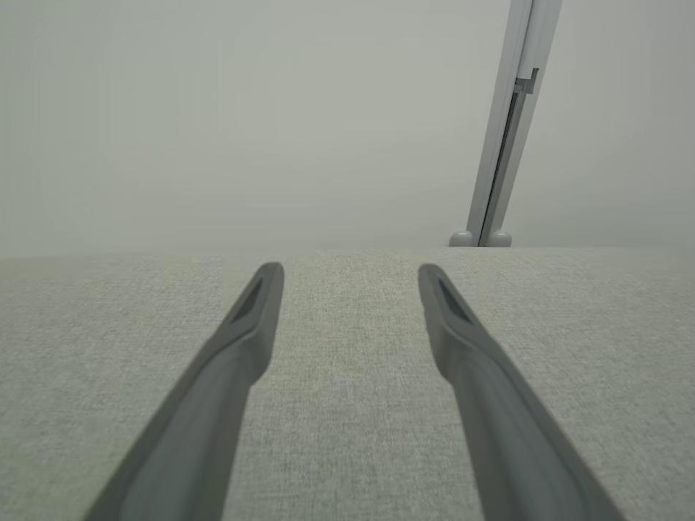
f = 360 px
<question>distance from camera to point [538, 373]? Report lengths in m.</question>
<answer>About 0.187 m</answer>
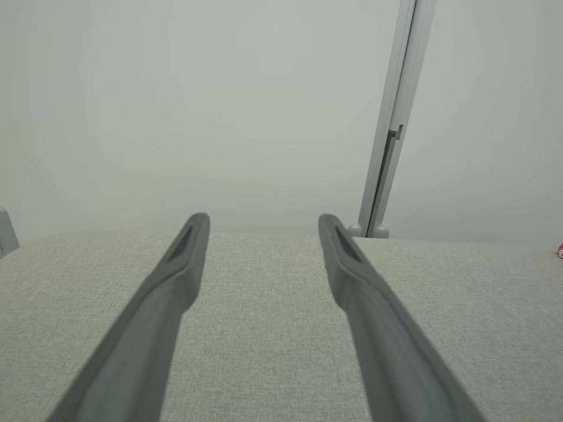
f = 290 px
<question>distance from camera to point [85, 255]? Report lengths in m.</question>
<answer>About 0.389 m</answer>
